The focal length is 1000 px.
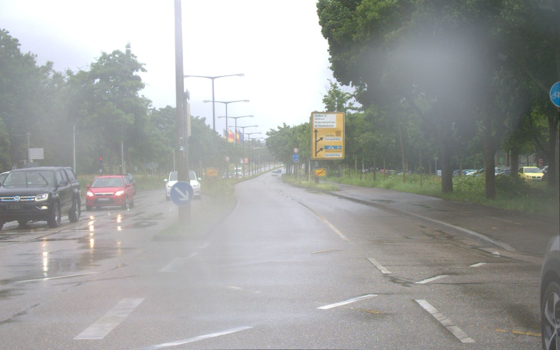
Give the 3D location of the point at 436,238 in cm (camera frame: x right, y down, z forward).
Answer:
(379, 160, 2396)

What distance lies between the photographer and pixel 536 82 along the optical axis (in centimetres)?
3435

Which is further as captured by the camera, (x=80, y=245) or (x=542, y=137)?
(x=542, y=137)

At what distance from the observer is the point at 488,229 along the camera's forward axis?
25350 millimetres

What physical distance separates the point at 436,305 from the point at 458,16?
19.6 m

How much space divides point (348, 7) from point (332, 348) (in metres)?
42.2

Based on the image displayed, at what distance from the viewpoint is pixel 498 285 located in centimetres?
1346

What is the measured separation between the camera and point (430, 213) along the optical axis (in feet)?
110

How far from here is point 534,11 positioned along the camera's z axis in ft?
92.8

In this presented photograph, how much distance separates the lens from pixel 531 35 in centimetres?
2976

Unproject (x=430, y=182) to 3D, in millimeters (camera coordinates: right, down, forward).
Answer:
(9383, 693, 61597)

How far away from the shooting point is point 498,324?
9925mm

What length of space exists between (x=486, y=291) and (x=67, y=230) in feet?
55.1

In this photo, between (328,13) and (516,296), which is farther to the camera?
(328,13)

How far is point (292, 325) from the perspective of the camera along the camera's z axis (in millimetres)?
9720

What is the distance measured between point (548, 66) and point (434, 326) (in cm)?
2666

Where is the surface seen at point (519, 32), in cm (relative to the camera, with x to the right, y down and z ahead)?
(708, -406, 2939)

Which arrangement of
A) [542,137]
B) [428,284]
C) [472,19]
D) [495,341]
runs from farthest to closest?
[542,137] → [472,19] → [428,284] → [495,341]

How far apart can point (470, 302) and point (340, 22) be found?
125 feet

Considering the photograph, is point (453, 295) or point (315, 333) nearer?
point (315, 333)

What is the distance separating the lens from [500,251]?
2023 centimetres

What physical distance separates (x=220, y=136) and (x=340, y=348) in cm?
1538

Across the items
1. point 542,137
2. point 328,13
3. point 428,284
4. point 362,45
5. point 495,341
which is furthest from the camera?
point 542,137
